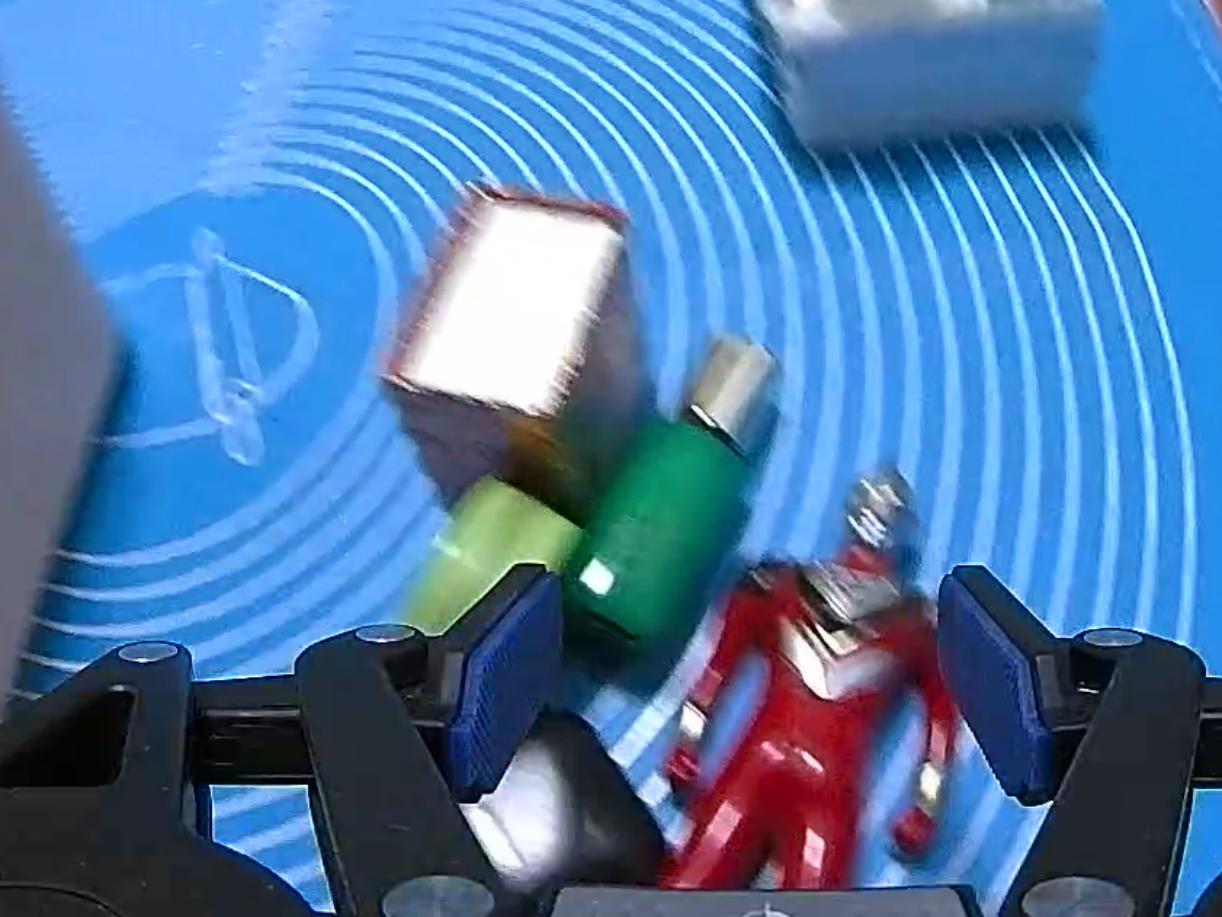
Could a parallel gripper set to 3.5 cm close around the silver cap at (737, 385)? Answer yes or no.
Yes.
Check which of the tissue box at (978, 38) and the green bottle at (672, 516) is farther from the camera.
tissue box
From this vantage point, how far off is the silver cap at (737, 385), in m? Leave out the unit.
0.241
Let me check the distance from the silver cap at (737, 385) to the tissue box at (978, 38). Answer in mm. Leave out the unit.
122
